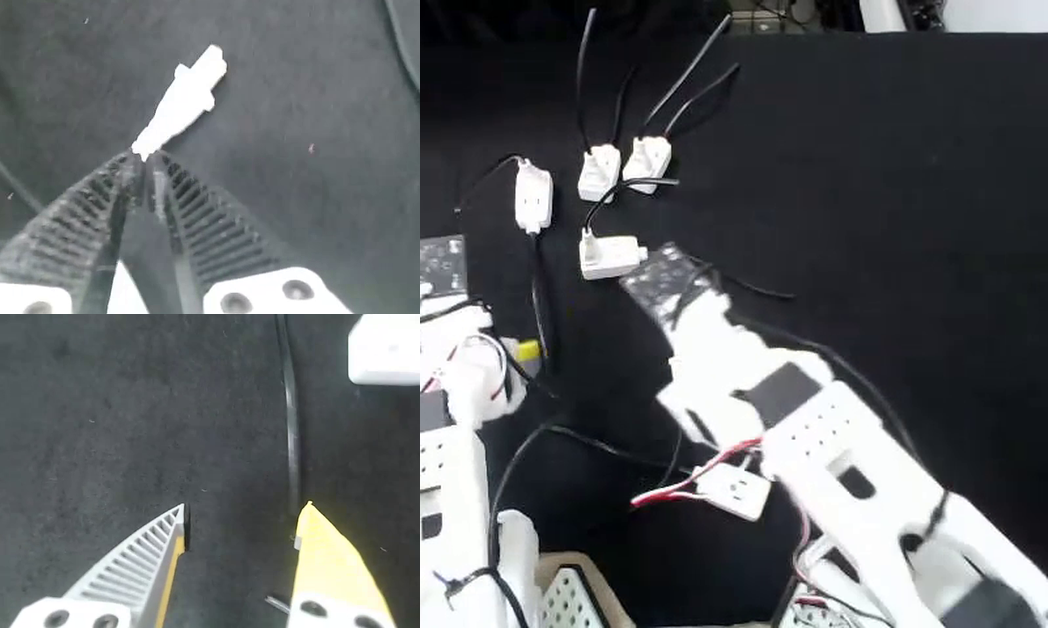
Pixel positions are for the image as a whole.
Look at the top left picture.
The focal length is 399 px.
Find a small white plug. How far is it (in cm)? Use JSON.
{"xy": [186, 102], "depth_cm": 16.7}
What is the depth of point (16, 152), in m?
0.17
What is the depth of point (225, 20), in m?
0.17
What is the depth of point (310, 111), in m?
0.17
